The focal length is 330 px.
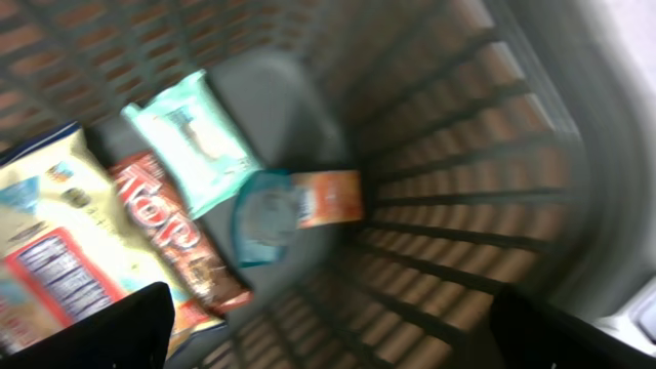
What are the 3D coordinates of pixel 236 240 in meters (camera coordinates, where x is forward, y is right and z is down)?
(0.338, -0.096, 0.056)

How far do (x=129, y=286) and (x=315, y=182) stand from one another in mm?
188

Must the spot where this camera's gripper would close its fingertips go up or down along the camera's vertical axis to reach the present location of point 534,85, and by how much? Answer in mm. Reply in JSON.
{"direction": "up", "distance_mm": 90}

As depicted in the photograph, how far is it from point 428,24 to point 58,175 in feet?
0.999

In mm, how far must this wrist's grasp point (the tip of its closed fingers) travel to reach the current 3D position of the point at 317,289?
218

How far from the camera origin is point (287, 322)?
0.921ft

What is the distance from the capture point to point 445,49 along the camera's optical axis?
221mm

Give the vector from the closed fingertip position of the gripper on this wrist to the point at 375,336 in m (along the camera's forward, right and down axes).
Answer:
(0.107, 0.029, 0.059)

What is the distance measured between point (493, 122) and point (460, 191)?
0.218 ft

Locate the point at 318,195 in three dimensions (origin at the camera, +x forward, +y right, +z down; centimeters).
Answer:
(34.4, -1.2, 1.1)

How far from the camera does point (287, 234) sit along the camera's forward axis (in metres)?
0.353

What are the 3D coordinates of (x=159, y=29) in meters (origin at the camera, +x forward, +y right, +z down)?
(0.241, -0.125, -0.114)

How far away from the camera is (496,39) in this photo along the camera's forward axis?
190 mm

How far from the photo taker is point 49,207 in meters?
0.260

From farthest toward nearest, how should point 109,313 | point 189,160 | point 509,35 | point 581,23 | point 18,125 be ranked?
point 189,160
point 18,125
point 509,35
point 581,23
point 109,313

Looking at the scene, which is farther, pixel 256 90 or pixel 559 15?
pixel 256 90

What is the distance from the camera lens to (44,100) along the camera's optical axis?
0.234 meters

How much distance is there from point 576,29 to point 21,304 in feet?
1.270

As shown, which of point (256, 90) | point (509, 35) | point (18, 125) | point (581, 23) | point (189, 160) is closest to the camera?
point (581, 23)

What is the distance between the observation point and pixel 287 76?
0.371m

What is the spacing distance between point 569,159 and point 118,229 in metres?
0.331

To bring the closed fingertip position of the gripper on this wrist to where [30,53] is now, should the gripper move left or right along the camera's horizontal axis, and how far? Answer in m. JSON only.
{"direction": "left", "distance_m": 0.175}

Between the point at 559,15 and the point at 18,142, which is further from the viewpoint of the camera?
the point at 18,142

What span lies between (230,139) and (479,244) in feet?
0.776

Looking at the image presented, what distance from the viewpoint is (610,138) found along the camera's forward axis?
168mm

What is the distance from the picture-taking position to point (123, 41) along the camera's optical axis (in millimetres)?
230
